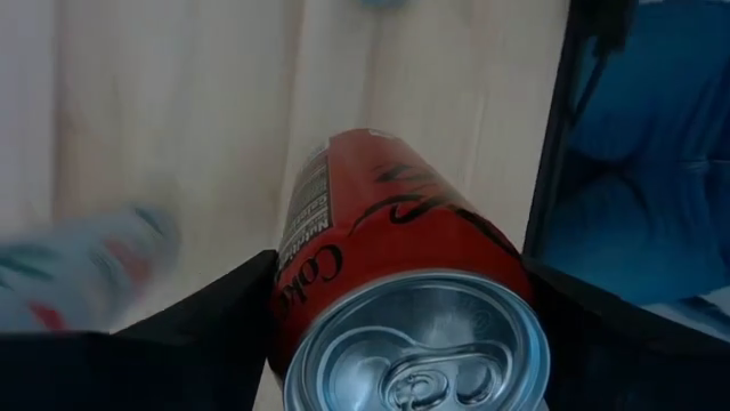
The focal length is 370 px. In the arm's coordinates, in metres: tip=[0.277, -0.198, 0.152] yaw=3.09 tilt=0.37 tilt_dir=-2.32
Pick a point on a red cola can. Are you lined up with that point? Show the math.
Red cola can: pixel (398, 263)
Where the gripper would land: (401, 273)
Offset right in the image ≈ -0.014 m
Offset up in the image ≈ 0.011 m
Image right, in the arm's axes = (cos(yaw), sin(yaw)) = (cos(3.09), sin(3.09)) = (-0.999, 0.052)
Image up, in the arm's axes = (-sin(yaw), cos(yaw)) = (-0.052, -0.999)
Move = offset right × image right + offset up × image up = -0.014 × (-0.999, 0.052) + 0.011 × (-0.052, -0.999) = (0.013, -0.012) m
Target = tip + move = (0.277, -0.198) + (0.013, -0.012) = (0.290, -0.210) m
Distance to move = √(0.013² + (-0.012)²) = 0.018 m
Lined up (within 0.02 m)? 0.018 < 0.02, so yes
